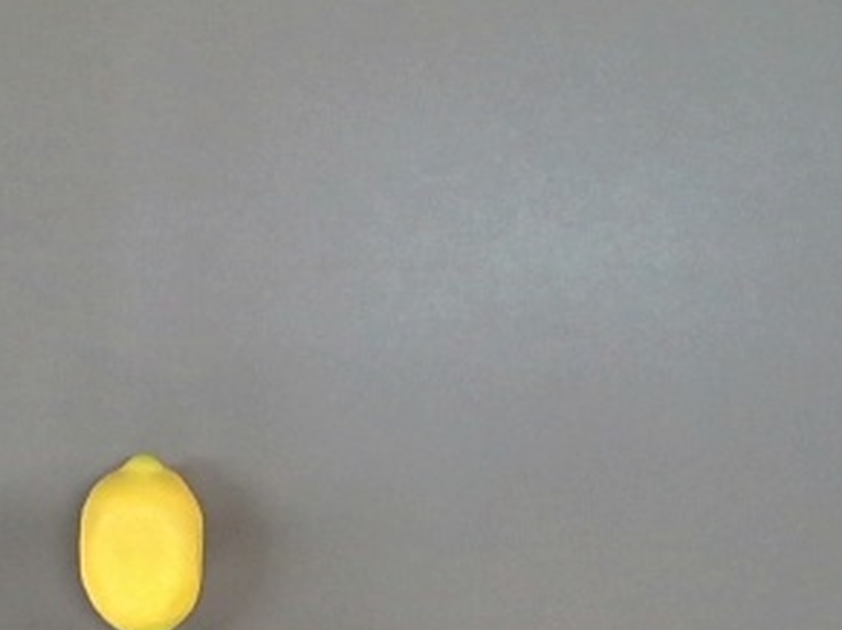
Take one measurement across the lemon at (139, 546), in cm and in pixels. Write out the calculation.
Physical span ≈ 5.8 cm
Edges: (79, 546), (201, 546)
Span in the image = 201 − 79 = 122 px
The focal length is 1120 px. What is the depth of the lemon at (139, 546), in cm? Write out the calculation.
Depth = focal length × physical span ÷ span in the image = 1120 × 5.8 ÷ 122 = 53.2 cm
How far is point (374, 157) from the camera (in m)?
0.562
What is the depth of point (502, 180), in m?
0.563
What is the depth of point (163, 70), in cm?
55.8
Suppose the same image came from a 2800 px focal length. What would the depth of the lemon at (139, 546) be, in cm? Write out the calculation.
Depth = focal length × physical span ÷ span in the image = 2800 × 5.8 ÷ 122 = 133.1 cm
